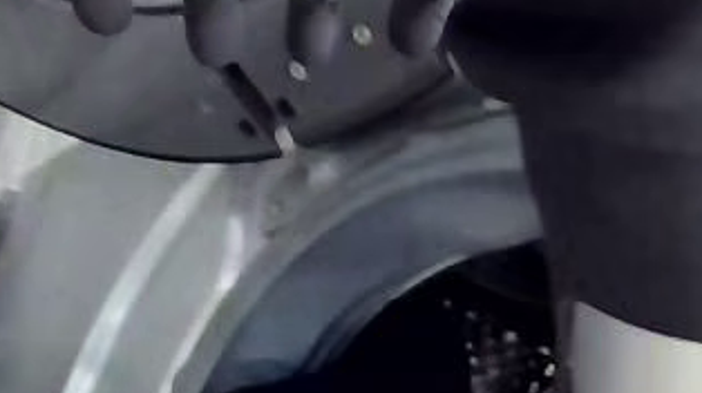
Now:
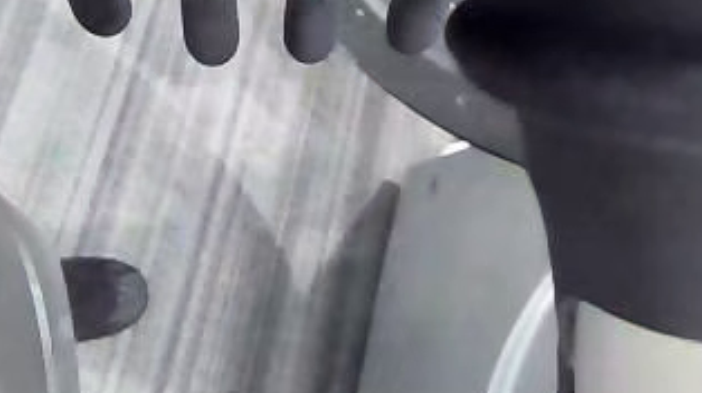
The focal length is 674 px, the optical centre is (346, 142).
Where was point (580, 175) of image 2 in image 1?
on the gripper
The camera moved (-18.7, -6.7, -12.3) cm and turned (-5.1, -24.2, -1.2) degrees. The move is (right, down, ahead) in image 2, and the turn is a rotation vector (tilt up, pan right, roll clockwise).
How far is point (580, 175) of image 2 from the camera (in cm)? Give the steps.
In image 1: it moves with the camera, so can't triangulate
Depth: about 9.5 cm
